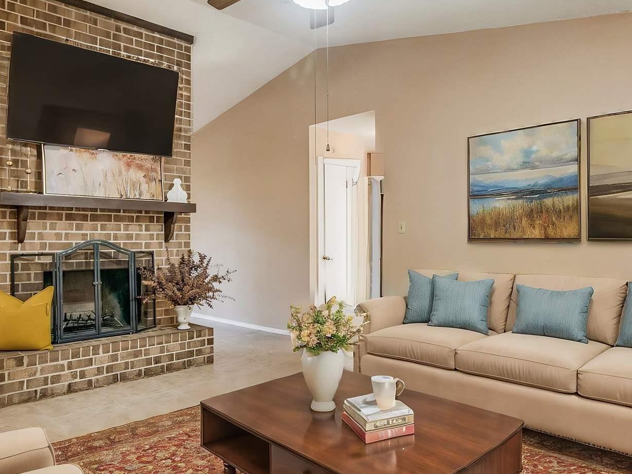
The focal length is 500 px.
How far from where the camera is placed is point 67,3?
385cm

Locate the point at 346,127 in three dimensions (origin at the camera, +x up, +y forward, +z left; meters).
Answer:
(1.25, 5.84, -0.33)

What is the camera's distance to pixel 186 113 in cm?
471

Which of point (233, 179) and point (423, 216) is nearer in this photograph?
point (423, 216)

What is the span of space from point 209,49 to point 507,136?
115 inches

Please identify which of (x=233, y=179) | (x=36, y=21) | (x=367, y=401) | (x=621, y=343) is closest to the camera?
(x=367, y=401)

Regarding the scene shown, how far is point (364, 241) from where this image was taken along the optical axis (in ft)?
21.1

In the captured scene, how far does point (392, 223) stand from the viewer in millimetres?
4756

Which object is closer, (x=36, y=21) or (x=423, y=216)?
(x=36, y=21)

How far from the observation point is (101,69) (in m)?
3.96

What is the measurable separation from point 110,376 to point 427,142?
3293 mm

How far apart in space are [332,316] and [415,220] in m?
2.69

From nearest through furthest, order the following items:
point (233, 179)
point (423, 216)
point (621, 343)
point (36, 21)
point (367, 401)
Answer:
point (367, 401)
point (621, 343)
point (36, 21)
point (423, 216)
point (233, 179)

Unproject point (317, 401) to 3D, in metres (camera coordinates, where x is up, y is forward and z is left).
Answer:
(-0.71, 2.15, 0.00)

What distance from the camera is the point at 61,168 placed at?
3811 mm

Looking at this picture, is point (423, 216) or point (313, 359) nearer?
point (313, 359)

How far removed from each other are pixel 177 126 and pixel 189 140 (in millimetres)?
167

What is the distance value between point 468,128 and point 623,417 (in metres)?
2.44

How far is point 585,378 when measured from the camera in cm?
273

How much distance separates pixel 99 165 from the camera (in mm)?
4033

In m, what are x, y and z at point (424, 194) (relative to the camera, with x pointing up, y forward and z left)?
(0.37, 4.52, -0.94)

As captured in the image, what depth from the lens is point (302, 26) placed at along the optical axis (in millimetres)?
4644

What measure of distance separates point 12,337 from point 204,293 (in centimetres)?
156
